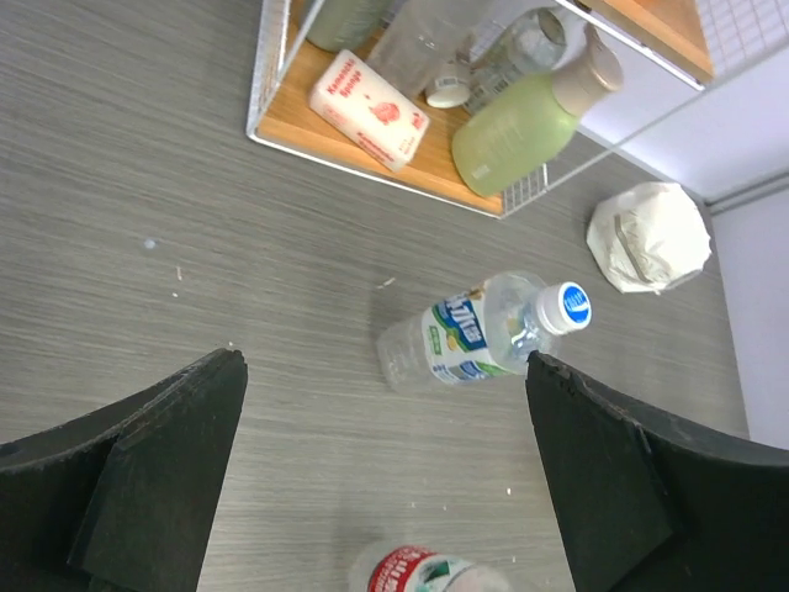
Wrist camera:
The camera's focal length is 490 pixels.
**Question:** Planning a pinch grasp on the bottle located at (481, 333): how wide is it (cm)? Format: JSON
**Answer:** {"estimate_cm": 6.3}

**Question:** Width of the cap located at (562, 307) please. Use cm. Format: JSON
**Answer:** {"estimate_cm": 3.4}

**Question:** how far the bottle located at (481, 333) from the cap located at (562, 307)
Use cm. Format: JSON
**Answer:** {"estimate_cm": 5.8}

